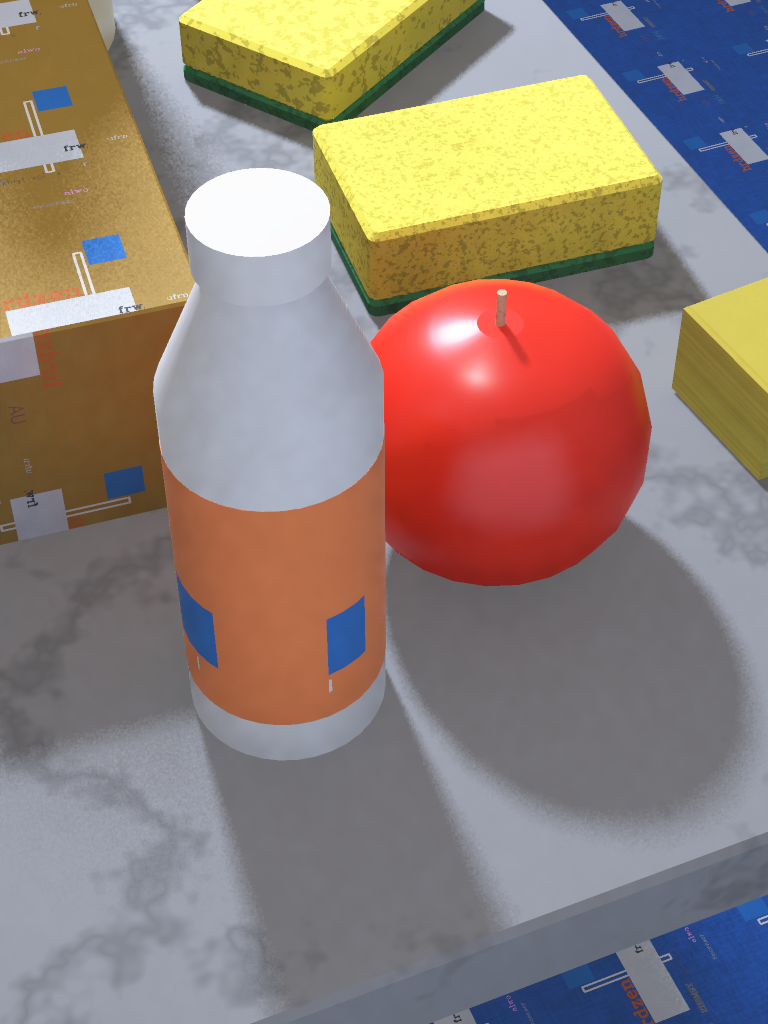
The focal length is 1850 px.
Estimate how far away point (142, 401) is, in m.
0.506
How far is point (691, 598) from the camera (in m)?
0.513
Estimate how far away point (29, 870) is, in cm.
45.3
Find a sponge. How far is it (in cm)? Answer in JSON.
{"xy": [485, 191], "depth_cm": 58.8}
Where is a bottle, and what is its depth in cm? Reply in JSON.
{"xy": [274, 474], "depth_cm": 40.1}
